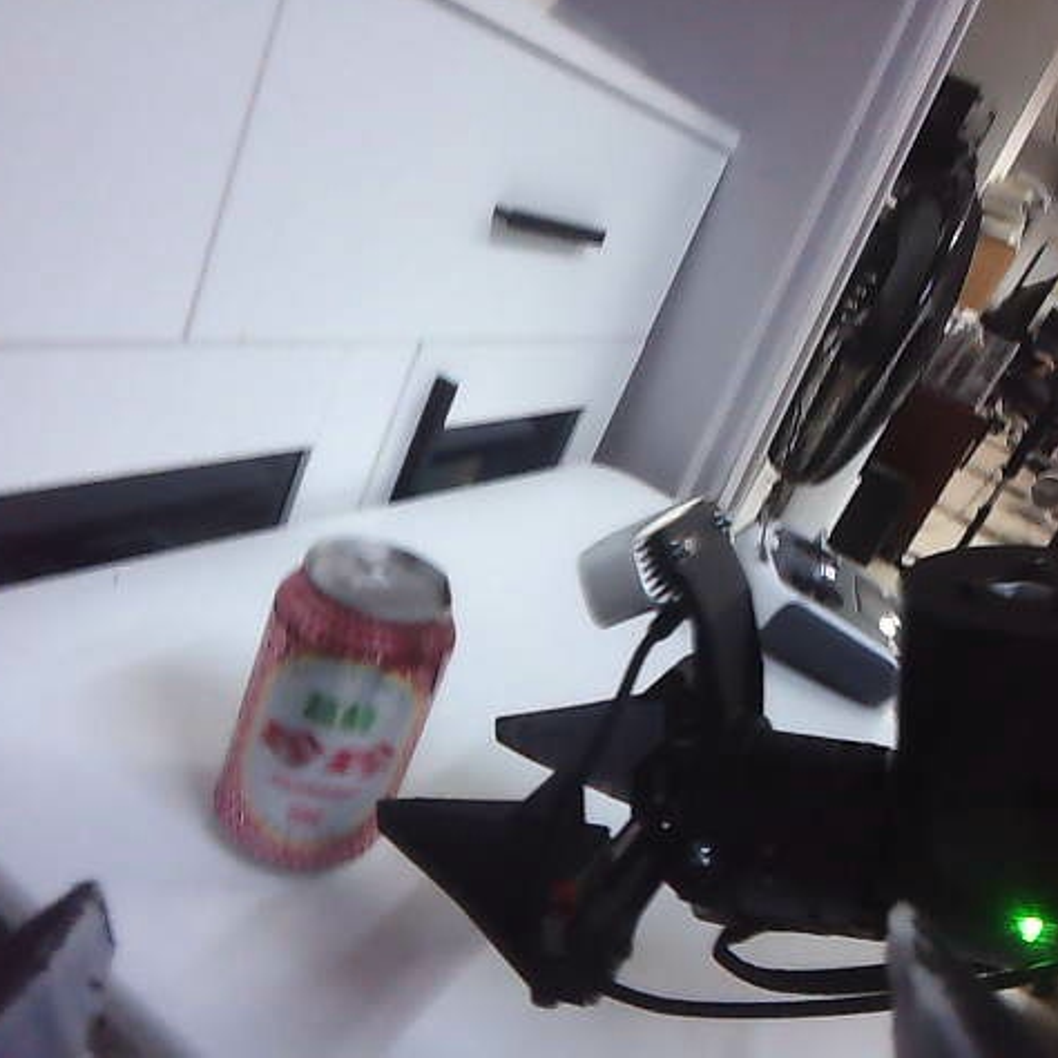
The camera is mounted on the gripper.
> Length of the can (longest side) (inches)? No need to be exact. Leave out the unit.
5
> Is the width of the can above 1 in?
Yes.
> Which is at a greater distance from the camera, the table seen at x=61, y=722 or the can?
table
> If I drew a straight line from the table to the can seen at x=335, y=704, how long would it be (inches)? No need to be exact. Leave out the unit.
5
